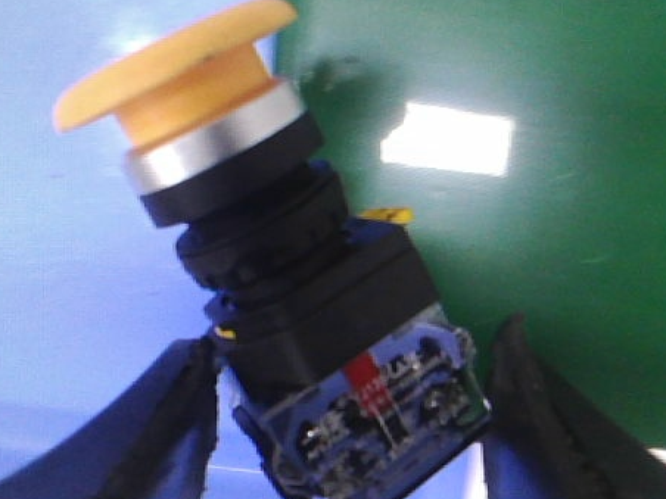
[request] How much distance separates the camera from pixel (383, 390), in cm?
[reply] Approximately 11.6 cm
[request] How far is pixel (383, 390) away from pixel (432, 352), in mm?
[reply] Approximately 10 mm
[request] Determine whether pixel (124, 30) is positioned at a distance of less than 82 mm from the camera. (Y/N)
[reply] N
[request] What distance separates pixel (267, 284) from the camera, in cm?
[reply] Approximately 11.2 cm
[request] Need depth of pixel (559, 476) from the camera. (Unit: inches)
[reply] Approximately 3.3 in
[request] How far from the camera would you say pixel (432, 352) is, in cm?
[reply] Approximately 11.7 cm
